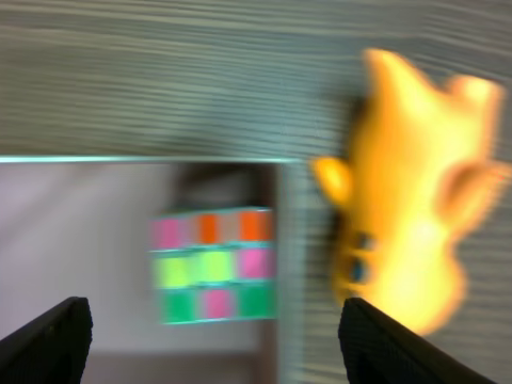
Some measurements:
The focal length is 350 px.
(1) How far does the colour cube sit to either side of the jaws? Spell it out.
Solution: right by two millimetres
(2) left or right to line up w/ the orange toy?
Solution: right
(3) Give the along-axis distance from the fingertip plane to the orange toy. Spell it out.
Solution: seventy-eight millimetres
(4) What is the remaining forward travel for the fingers to reach the colour cube? Spell it out.
Solution: seventy millimetres
